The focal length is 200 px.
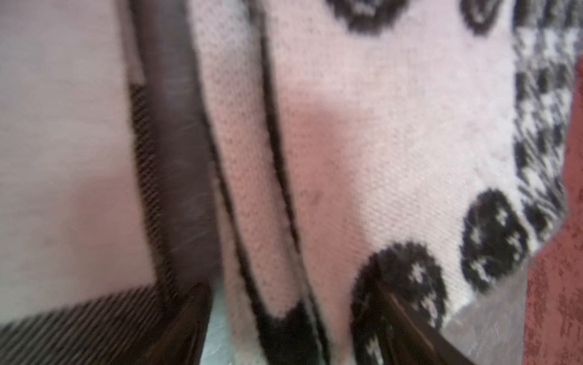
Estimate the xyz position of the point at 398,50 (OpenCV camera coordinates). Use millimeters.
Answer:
(51, -56, 94)

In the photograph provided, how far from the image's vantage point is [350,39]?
0.276ft

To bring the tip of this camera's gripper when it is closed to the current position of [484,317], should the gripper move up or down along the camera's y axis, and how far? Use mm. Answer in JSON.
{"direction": "down", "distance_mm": 92}

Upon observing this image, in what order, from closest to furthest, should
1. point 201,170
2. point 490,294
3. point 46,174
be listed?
point 46,174 < point 201,170 < point 490,294

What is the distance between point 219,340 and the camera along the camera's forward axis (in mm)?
102

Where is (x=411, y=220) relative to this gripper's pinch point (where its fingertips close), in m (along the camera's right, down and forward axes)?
(0.059, -0.033, 0.003)

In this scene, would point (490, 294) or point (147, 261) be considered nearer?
point (147, 261)

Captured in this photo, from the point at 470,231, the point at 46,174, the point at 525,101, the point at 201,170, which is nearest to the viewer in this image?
the point at 46,174

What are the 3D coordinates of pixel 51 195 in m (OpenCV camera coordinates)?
(-0.074, 0.004, 0.064)

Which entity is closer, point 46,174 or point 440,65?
point 46,174

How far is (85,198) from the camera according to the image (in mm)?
69

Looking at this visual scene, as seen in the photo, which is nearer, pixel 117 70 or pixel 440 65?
pixel 117 70

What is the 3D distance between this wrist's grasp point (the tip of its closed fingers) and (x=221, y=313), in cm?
3.7

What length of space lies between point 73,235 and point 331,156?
0.093 metres

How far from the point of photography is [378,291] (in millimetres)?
87

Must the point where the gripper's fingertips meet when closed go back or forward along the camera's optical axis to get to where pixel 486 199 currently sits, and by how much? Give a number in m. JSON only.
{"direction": "forward", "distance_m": 0.030}

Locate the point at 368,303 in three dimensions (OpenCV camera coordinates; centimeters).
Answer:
(3.5, 5.0, 9.0)

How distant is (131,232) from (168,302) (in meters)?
0.033

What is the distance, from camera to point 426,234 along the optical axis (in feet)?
0.338

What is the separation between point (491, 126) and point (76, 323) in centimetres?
21.8

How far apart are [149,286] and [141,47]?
0.297ft

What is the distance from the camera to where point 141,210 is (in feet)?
0.267

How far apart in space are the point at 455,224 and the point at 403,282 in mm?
47

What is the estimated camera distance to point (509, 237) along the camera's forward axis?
0.427 feet

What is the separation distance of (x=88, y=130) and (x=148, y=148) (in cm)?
1.9

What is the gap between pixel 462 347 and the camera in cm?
20.7

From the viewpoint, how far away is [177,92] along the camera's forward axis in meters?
0.092
